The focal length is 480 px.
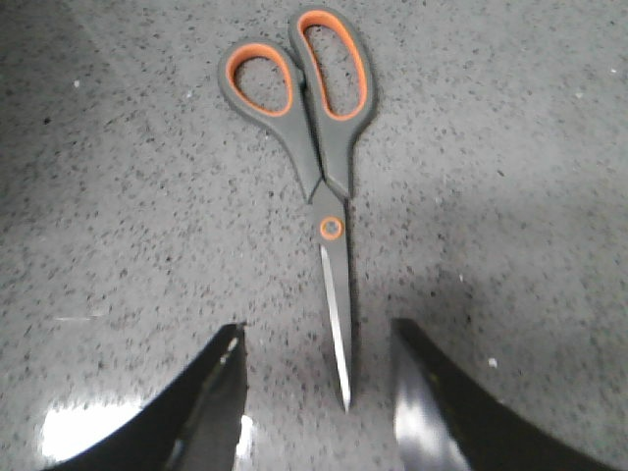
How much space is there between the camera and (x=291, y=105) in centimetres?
24.4

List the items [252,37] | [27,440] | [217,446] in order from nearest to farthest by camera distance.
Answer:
1. [217,446]
2. [27,440]
3. [252,37]

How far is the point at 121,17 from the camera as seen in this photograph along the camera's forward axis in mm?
269

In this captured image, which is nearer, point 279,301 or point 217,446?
point 217,446

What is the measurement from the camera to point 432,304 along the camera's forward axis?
23.3 centimetres

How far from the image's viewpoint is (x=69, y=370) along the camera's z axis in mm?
224

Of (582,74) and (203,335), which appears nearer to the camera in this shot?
(203,335)

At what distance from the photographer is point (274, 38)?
0.873 ft

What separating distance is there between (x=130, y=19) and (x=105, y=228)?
11.9cm

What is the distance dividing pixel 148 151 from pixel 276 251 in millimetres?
85

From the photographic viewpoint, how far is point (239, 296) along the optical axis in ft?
0.764

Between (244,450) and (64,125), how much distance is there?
0.610 ft

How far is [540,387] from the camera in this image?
22.5 cm

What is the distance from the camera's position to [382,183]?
0.248 meters

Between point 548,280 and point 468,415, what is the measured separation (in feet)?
0.605

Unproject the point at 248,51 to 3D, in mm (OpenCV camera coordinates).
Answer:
(-36, -92, 254)

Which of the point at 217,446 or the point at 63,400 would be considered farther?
the point at 63,400

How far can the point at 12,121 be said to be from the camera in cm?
25.2

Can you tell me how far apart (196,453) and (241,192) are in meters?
0.181

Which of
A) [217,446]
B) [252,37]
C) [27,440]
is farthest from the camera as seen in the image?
[252,37]

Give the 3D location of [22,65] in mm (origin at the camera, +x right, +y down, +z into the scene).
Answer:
(-159, -86, 261)

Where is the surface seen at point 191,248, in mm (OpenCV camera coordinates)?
(-62, 12, 238)
